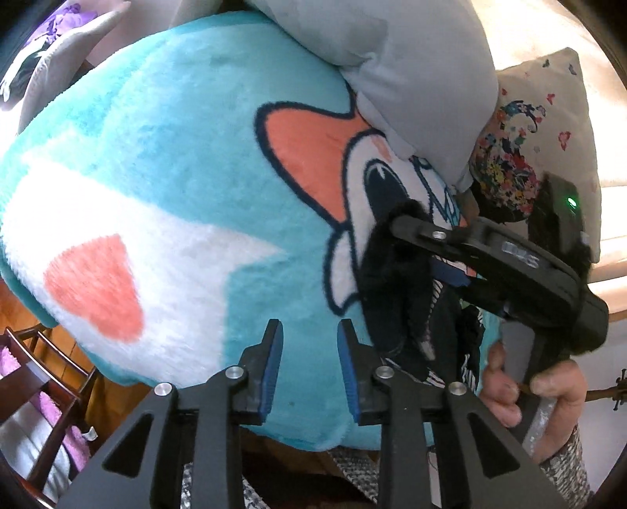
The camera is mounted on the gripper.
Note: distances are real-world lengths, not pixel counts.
the spot at pixel [339, 224] ↔ the spot at pixel [510, 231] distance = 119 millimetres
depth difference (the spot at pixel [140, 273] farther than the spot at pixel [380, 412]) = 32 millimetres
depth to the spot at pixel [510, 231] = 100 millimetres
